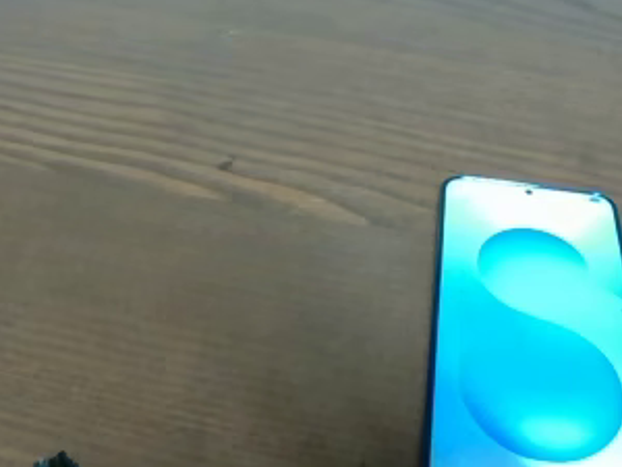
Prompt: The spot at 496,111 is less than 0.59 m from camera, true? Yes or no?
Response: yes

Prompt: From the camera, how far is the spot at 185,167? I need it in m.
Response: 0.301 m

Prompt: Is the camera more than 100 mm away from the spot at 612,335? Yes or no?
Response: yes

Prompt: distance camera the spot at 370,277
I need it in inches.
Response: 10.1 in

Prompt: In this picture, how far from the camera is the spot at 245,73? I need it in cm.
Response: 35.5 cm

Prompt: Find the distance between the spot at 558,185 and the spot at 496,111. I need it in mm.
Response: 60 mm

